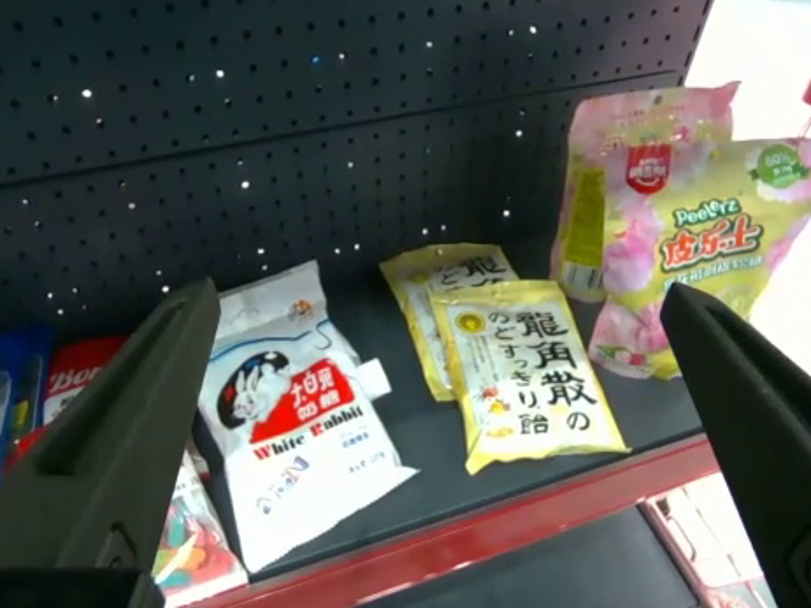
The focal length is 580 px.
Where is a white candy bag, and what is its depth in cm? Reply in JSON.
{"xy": [302, 440], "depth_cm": 44.0}
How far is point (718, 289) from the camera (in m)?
0.478
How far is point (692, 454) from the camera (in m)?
0.490
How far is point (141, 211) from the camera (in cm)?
50.5
